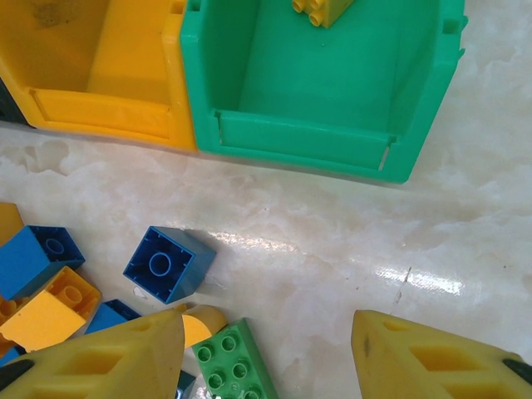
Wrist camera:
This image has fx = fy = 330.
- Looking from the camera, where would a wedge on the blue brick at pixel x=170, y=262 stop it from drifting sideways into the yellow brick at pixel x=61, y=307, left or right? Return JSON.
- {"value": "left"}
- A speaker who always confuses left and right asks for 'the left one' of the yellow brick at pixel x=61, y=307 and the blue brick at pixel x=170, y=262 in this picture. Which do they actually want, the yellow brick at pixel x=61, y=307 or the blue brick at pixel x=170, y=262? Return JSON.
- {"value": "the blue brick"}
